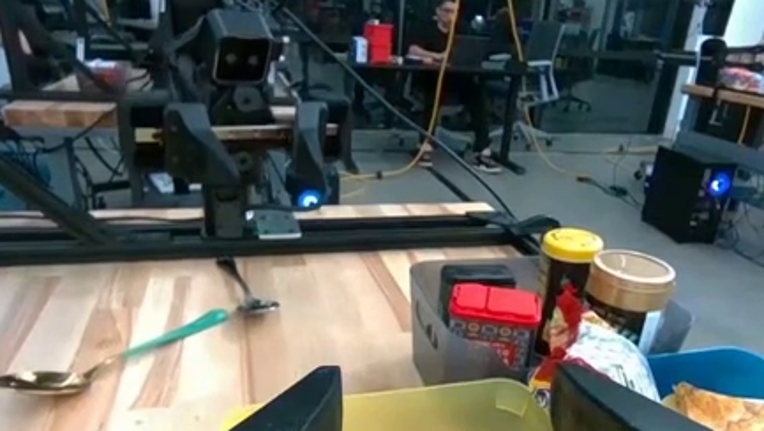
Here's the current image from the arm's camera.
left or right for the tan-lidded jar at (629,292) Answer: Right
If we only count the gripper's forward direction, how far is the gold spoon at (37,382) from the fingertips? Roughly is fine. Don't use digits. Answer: Two hundred seventy-five millimetres
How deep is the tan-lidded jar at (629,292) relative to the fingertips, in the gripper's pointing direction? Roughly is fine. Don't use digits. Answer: Two hundred ninety-one millimetres
